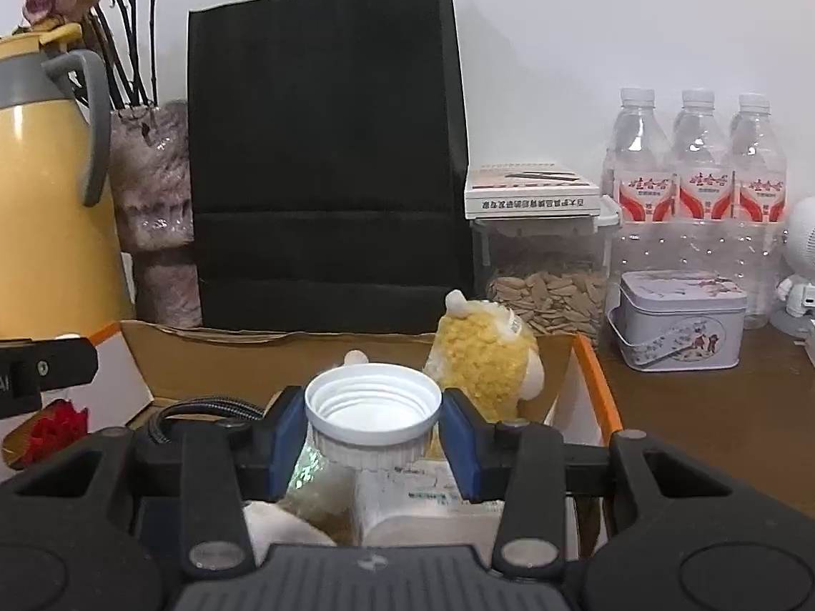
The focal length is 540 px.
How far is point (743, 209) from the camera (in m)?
0.405
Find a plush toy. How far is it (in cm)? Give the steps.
Pixel: (482, 354)
Opposite edges: (439, 323), (539, 392)
Apparent span = sqrt((539 - 439)**2 + (392 - 323)**2) = 121 px
Physical span ~ 6.1 cm
Distance from the camera = focal length * physical span / apparent span = 540 * 6.1 / 121 = 27.2 cm
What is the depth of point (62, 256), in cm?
37.6
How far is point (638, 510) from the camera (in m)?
0.064
